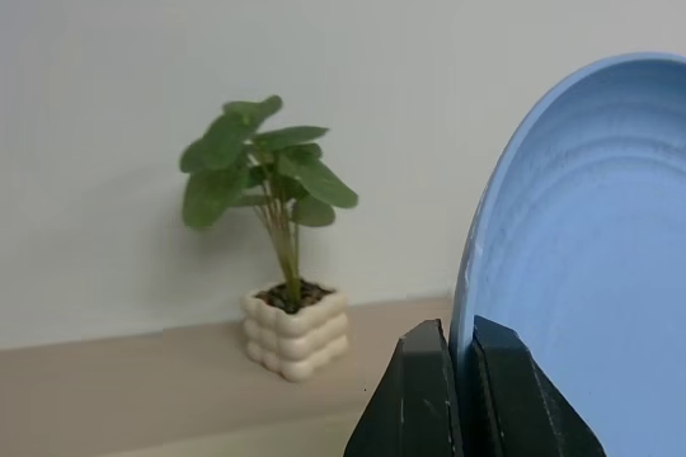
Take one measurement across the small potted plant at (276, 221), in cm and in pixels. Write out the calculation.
Real span ≈ 27.0 cm
Edges: (222, 108), (340, 353)
Span in the image = √((340 − 222)² + (353 − 108)²) = 272 px
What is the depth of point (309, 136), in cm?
46.0
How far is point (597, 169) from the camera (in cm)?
14.6
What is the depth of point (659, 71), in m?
0.148
